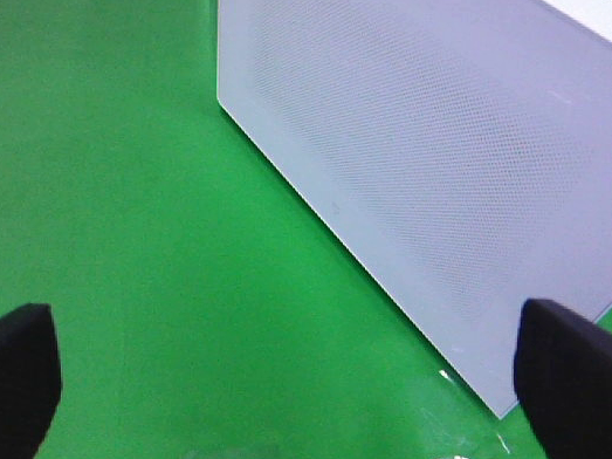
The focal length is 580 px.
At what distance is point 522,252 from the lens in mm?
273

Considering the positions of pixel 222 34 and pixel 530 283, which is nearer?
pixel 530 283

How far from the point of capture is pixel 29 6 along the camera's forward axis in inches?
22.02

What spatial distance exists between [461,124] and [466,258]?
76mm

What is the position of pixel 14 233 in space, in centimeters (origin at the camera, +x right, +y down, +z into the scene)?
(-20.4, 0.3, 40.4)

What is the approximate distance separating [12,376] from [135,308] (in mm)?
285

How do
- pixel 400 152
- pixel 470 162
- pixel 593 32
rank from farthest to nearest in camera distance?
pixel 400 152 → pixel 470 162 → pixel 593 32

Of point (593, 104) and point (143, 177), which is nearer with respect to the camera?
point (593, 104)

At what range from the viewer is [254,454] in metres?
0.33

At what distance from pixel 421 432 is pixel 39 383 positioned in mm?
281

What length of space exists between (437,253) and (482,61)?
4.67 inches

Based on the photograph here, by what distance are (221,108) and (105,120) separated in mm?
97

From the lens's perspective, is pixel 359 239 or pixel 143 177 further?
pixel 143 177

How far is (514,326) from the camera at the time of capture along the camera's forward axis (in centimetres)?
30.0

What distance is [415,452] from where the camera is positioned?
1.126 ft

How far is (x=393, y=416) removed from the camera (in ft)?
1.16

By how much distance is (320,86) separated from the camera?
0.35 m

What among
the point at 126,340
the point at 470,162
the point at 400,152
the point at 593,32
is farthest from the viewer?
the point at 126,340

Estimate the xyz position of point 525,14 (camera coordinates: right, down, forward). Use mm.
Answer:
(83, -81, 217)

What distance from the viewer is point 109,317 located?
14.68 inches

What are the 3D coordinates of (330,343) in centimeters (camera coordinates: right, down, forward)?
(1.6, 7.3, 37.7)

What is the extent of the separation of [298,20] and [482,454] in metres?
0.28

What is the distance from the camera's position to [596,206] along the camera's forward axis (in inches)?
9.07
